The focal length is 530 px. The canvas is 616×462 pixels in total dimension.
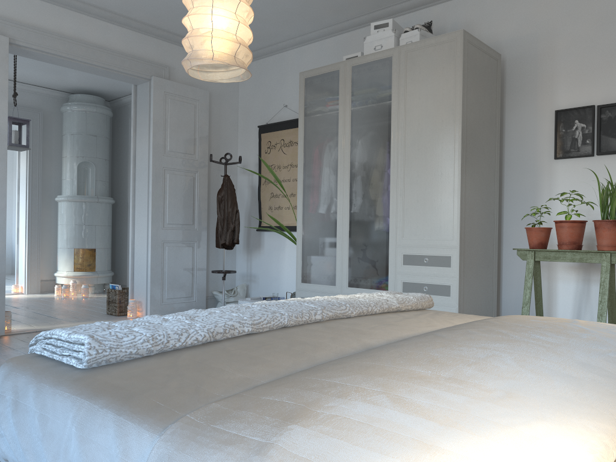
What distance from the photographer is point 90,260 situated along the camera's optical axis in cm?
724

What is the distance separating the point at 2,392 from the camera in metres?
1.15

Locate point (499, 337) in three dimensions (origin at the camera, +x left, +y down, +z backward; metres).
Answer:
(-0.40, 0.20, -1.12)

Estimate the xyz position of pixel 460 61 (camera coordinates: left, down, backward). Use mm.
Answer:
(-981, -1156, -3430)

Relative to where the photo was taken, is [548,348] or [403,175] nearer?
[548,348]

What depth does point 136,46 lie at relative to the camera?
199 inches

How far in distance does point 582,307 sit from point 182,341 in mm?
3216

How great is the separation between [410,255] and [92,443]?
2985 millimetres

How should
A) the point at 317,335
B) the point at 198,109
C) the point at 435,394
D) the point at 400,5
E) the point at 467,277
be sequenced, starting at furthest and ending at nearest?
the point at 198,109 → the point at 400,5 → the point at 467,277 → the point at 317,335 → the point at 435,394

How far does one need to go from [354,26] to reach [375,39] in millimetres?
960

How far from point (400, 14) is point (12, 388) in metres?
4.36

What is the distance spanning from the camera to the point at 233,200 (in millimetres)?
5351

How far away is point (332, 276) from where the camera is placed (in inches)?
256

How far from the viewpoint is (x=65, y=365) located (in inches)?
45.7

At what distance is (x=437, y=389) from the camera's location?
0.82 metres

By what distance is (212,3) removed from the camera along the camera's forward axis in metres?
2.39

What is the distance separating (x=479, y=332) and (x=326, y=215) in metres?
5.56

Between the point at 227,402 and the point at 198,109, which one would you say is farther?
the point at 198,109

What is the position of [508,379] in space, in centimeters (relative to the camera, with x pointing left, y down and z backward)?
(-32, 22, -85)

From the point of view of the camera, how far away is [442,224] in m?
3.51

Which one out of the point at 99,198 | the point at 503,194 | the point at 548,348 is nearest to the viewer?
the point at 548,348

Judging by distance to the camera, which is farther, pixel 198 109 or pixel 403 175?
pixel 198 109

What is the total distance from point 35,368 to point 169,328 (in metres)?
0.29
